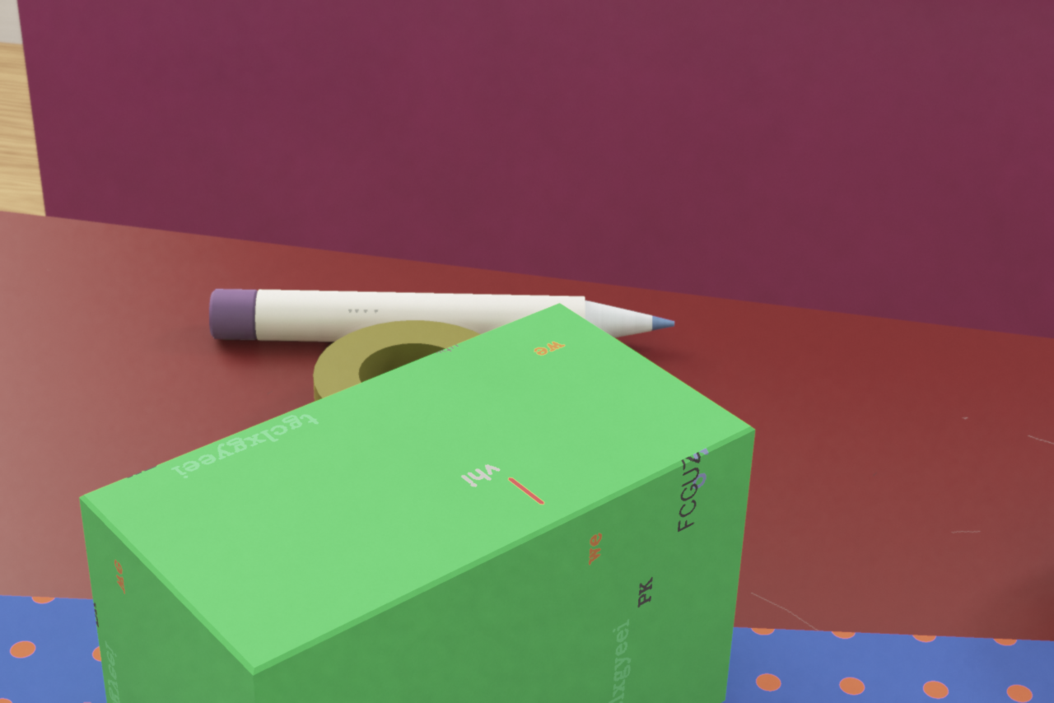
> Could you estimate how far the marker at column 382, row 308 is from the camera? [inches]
22.7 in
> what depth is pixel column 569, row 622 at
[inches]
15.4 in
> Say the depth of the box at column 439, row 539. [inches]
14.5 in
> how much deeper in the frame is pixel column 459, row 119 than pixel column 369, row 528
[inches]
19.2 in
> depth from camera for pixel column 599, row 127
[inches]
33.4 in
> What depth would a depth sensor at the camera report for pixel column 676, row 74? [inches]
32.5 in
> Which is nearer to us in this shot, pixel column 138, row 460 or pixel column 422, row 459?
pixel column 422, row 459
